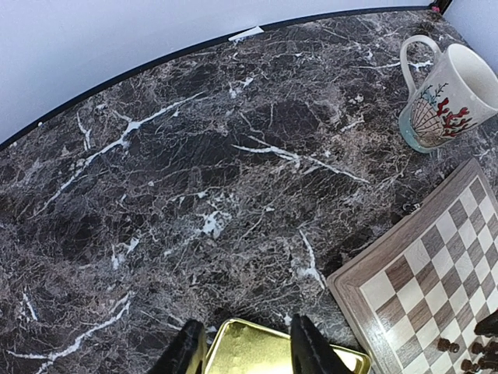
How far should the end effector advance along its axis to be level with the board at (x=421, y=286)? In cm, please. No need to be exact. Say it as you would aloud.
eleven centimetres

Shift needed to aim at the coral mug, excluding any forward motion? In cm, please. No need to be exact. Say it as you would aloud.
twenty-two centimetres to the right, then nine centimetres up

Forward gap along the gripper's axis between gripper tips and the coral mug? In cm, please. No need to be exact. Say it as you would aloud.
seventeen centimetres

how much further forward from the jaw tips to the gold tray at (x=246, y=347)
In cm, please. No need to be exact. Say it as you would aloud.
nine centimetres

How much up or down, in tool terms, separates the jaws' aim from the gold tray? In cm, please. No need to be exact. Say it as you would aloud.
sixteen centimetres down

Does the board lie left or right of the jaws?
right

